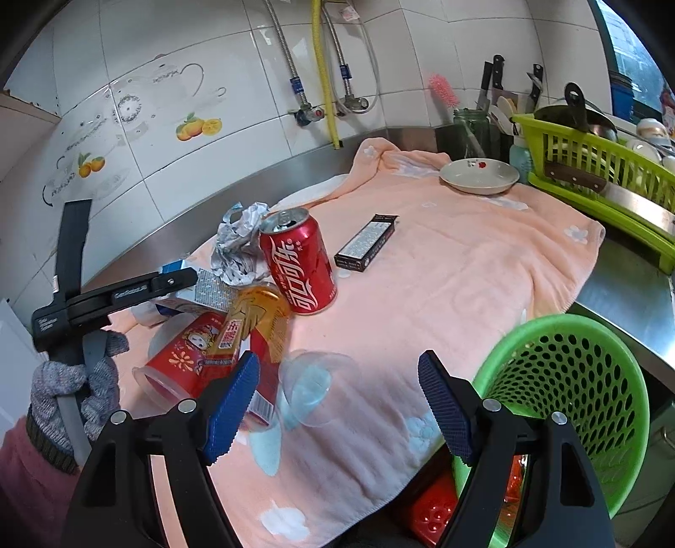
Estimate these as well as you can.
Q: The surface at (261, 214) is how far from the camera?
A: 24.7 centimetres.
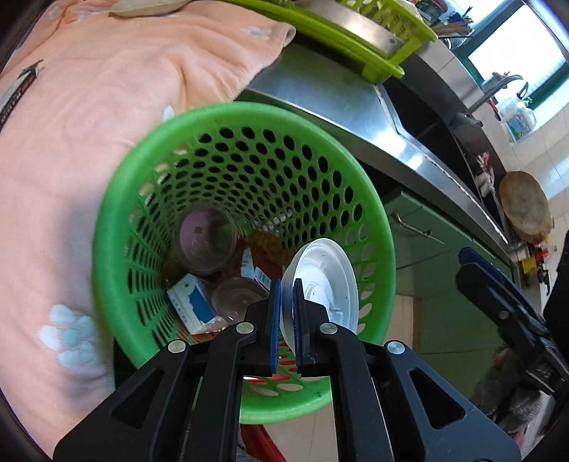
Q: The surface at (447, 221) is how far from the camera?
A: 36.3 centimetres.
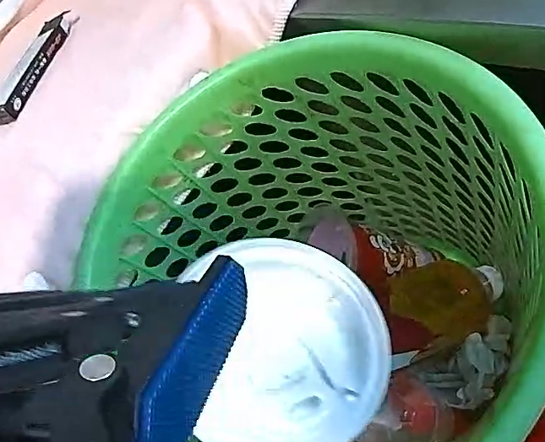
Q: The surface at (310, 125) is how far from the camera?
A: 34.1 centimetres.
